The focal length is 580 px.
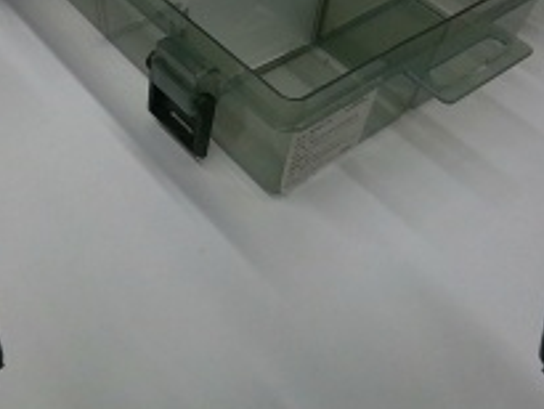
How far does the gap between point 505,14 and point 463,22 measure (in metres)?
0.03

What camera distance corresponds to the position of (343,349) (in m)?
0.15

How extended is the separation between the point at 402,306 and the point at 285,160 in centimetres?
5.2

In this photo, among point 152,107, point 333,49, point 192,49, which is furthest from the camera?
point 333,49

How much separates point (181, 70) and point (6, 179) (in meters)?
0.07

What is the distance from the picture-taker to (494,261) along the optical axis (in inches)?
6.98

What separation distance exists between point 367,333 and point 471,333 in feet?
0.09

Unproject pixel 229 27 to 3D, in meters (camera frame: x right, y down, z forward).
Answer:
(-0.014, -0.057, 0.187)

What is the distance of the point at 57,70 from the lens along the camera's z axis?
204 mm

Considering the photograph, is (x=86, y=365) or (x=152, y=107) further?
(x=152, y=107)

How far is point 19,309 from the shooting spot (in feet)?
0.48

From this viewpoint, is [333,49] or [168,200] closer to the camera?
[168,200]

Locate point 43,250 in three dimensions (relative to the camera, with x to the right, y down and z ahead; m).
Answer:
(-0.065, 0.013, 0.159)

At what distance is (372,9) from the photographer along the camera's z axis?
19.5 cm

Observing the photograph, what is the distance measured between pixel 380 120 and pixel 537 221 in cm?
5.8

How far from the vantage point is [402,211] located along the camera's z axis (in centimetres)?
18.4

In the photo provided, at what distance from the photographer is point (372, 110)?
18.9cm

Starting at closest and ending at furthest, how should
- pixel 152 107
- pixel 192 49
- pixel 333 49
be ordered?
pixel 192 49, pixel 152 107, pixel 333 49

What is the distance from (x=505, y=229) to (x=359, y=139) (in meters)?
0.05

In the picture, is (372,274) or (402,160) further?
(402,160)

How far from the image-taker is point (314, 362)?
150 mm

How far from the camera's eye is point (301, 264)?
0.551 ft

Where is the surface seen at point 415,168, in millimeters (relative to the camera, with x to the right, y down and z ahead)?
(47, -12, 196)
